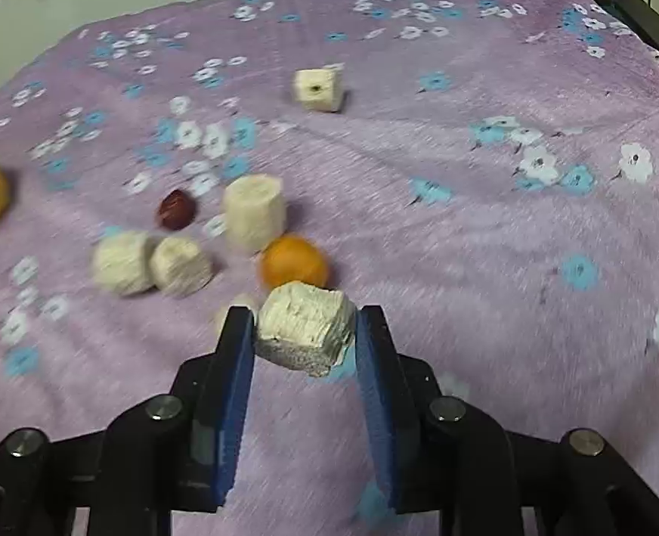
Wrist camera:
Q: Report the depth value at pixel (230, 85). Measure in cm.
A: About 38.0 cm.
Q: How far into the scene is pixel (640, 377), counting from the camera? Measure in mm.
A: Around 162 mm.
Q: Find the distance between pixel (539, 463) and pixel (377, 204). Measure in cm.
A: Somewhere around 19.1 cm.
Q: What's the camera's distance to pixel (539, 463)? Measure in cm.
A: That's 7.4 cm.
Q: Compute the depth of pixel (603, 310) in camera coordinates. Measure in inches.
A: Maybe 7.4 in.
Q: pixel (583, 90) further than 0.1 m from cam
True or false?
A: True.
